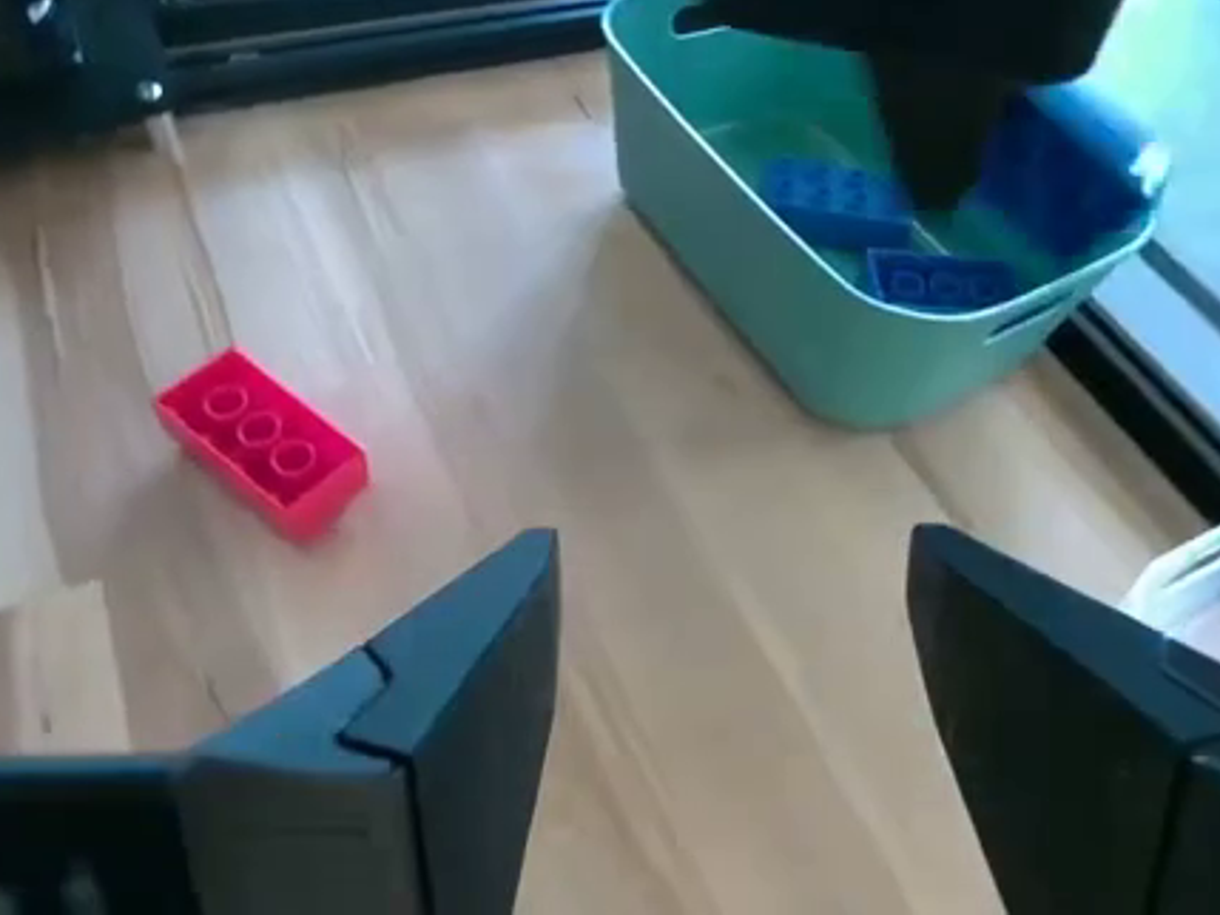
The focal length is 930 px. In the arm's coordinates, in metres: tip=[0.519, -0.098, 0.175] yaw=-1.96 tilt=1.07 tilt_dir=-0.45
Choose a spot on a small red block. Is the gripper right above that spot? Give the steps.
Small red block: pixel (245, 427)
Where the gripper would land: (622, 910)
Offset right in the image ~ -0.127 m
Offset up in the image ~ 0.130 m
Image right, in the arm's axes = (cos(yaw), sin(yaw)) = (cos(-1.96), sin(-1.96)) = (-0.379, -0.925)
Image up, in the arm's axes = (-sin(yaw), cos(yaw)) = (0.925, -0.379)
Move = offset right * image right + offset up * image up = -0.127 * (-0.379, -0.925) + 0.130 * (0.925, -0.379) = (0.168, 0.068) m
New position = tip + move = (0.519, -0.098) + (0.168, 0.068) = (0.687, -0.030) m
Length of the move = sqrt(0.168**2 + 0.068**2) = 0.181 m
Lined up (within 0.02 m)? 0.181 >= 0.02, so no
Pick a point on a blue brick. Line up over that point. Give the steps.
Blue brick: pixel (846, 208)
Where the gripper would land: (622, 910)
Offset right in the image ~ 0.087 m
Offset up in the image ~ 0.270 m
Image right, in the arm's axes = (cos(yaw), sin(yaw)) = (cos(-1.96), sin(-1.96)) = (-0.379, -0.925)
Image up, in the arm's axes = (-sin(yaw), cos(yaw)) = (0.925, -0.379)
Move = offset right * image right + offset up * image up = 0.087 * (-0.379, -0.925) + 0.270 * (0.925, -0.379) = (0.217, -0.183) m
New position = tip + move = (0.519, -0.098) + (0.217, -0.183) = (0.736, -0.281) m
Length of the move = sqrt(0.217**2 + (-0.183)**2) = 0.284 m
Lined up already (within 0.02 m)? 0.284 >= 0.02, so no
